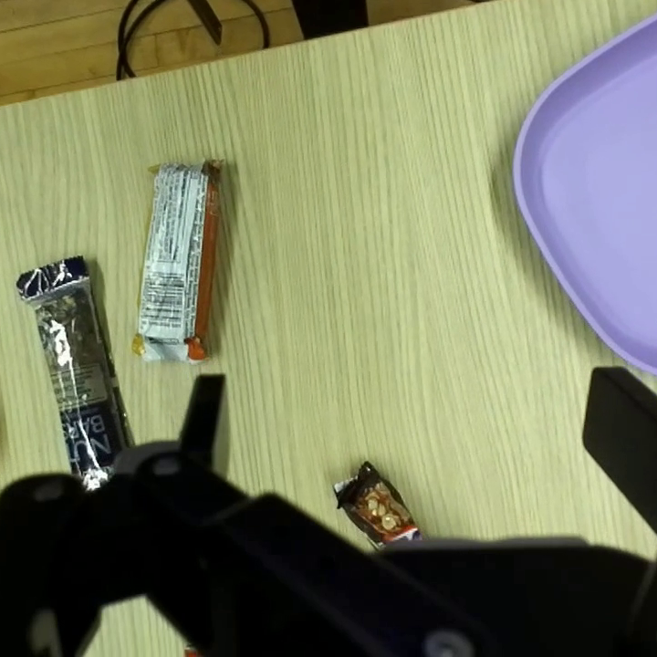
Input: What's your best estimate of how long the yellow-orange wrapped bar at x=176, y=259 is? Tell me briefly.
Output: 4.6 in end to end.
Input: What's the camera's distance to the dark nut bar at x=77, y=366? Answer in a sentence.
Output: I'd estimate 16.0 in.
Input: gripper aperture needed for the yellow-orange wrapped bar at x=176, y=259? Tell me briefly.
Output: 1.6 in
Input: Estimate the true distance between the dark nut bar at x=77, y=366 and the brown candy bar at x=377, y=506. Answer in a sentence.
Output: I'd say 7.8 in.
